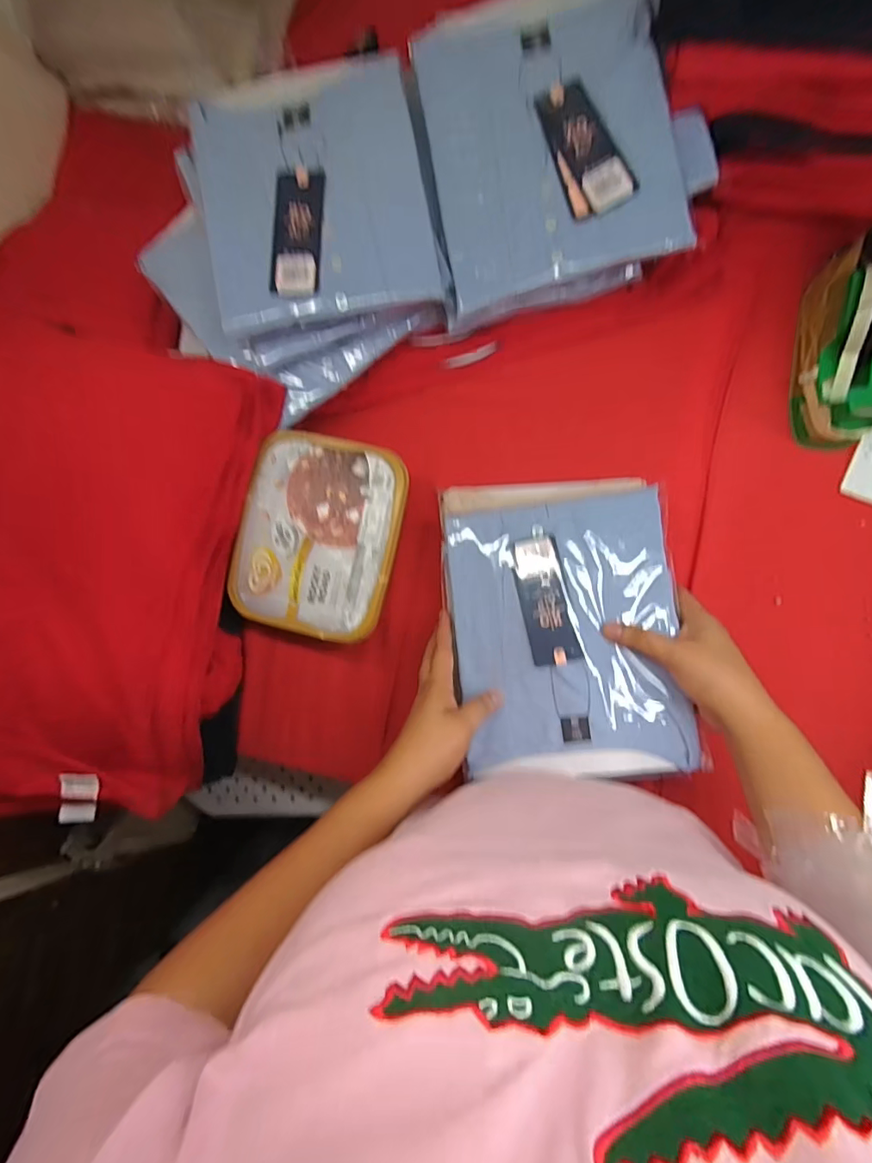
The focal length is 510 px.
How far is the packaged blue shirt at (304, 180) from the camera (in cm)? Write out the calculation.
Opposite edges: (293, 73), (339, 319)
True size: about 24.2 cm
Size in pixels = sqrt((339 - 293)^2 + (319 - 73)^2) = 250 px
Depth = focal length * true size / size in pixels = 510 * 24.2 / 250 = 49.4 cm
